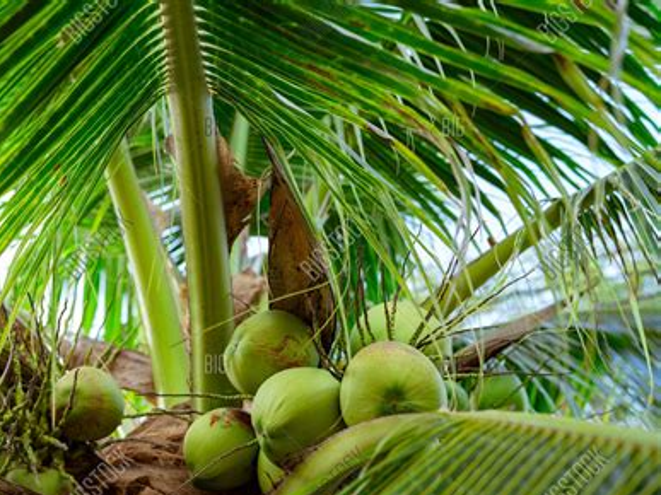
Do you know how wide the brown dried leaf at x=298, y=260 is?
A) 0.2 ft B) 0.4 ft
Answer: B
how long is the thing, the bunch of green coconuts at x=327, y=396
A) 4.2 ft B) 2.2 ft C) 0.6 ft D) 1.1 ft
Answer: B
